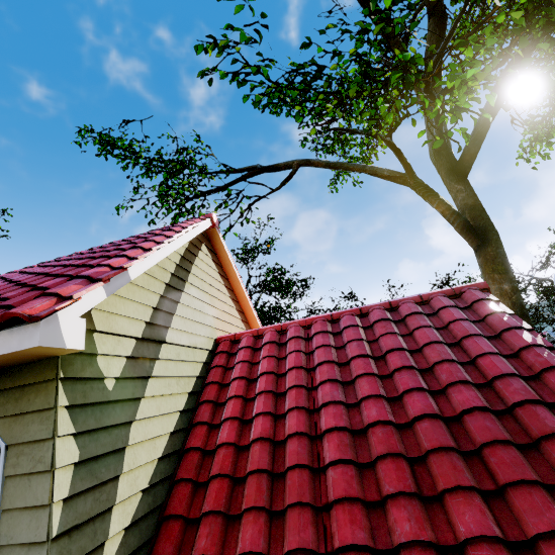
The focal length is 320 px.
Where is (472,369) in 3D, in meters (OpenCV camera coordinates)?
(2.65, 1.26, 4.62)

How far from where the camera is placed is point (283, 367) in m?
5.66

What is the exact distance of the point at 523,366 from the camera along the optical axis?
4.45 metres

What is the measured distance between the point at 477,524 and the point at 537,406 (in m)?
1.59

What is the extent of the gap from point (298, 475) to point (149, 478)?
1.79 metres

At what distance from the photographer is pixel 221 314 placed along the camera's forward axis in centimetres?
763

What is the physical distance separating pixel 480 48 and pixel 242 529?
769cm

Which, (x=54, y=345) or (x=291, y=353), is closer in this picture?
(x=54, y=345)

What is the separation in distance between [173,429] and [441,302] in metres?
4.89

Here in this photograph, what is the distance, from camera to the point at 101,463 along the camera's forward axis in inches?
127

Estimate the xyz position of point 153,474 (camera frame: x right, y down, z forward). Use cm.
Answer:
(-154, 242, 397)

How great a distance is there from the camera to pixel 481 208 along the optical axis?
12.1m

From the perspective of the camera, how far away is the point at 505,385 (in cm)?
419

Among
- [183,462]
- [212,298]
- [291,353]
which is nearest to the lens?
[183,462]

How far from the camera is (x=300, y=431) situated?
14.2ft

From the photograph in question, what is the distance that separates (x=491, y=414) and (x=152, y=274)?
4.83m

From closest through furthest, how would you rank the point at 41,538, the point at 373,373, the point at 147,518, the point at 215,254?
the point at 41,538, the point at 147,518, the point at 373,373, the point at 215,254

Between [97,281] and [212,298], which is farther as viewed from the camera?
[212,298]

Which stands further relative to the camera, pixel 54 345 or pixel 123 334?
pixel 123 334

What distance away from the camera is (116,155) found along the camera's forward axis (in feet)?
50.6

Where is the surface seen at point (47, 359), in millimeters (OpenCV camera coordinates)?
(-2234, 793, 3028)

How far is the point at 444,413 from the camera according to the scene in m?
4.13

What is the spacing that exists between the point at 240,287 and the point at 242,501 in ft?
18.6
